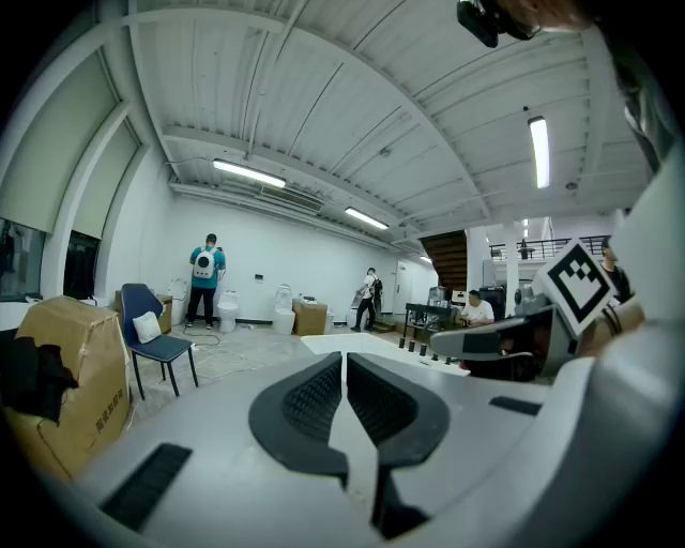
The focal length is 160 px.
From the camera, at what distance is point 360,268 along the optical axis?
16.392 feet

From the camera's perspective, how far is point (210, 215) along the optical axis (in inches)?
113.26

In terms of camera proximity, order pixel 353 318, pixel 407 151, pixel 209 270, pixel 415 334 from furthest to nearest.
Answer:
pixel 353 318
pixel 415 334
pixel 209 270
pixel 407 151

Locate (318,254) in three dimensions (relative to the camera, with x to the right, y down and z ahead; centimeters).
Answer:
(-60.7, -53.2, 426.0)

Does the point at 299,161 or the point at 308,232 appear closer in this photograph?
the point at 299,161

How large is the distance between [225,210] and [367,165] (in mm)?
3133

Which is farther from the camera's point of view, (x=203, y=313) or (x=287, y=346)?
(x=203, y=313)

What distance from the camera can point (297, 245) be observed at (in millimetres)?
3961

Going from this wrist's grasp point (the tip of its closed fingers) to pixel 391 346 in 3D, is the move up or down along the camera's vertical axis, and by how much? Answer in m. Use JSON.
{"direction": "down", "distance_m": 0.590}

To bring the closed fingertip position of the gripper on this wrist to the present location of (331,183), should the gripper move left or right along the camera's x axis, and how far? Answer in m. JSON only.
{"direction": "left", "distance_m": 0.178}

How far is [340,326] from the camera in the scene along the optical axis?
14.181 ft

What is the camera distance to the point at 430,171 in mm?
2150

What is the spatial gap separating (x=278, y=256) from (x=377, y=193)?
261.2cm

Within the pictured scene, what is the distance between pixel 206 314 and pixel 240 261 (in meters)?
1.334

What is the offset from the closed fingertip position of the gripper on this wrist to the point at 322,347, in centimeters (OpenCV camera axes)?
(-17.6, 61.2, 128.0)

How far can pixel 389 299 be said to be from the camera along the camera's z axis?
18.677 ft

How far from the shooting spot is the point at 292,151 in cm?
208.6

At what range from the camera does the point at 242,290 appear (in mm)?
3264

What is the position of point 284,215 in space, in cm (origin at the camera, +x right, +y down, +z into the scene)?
(-140.3, -144.2, 373.9)

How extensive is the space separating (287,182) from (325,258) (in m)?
2.147

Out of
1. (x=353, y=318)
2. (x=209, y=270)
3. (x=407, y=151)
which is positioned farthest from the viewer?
(x=353, y=318)

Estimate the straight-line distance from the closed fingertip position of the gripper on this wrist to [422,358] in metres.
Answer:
1.272

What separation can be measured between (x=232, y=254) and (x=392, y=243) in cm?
431.3

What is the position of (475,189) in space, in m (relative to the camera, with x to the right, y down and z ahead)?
(2.150, -1.349, 1.979)

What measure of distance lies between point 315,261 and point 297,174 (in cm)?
215.5

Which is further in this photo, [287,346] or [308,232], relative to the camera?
[308,232]

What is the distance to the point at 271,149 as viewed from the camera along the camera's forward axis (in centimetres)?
200.3
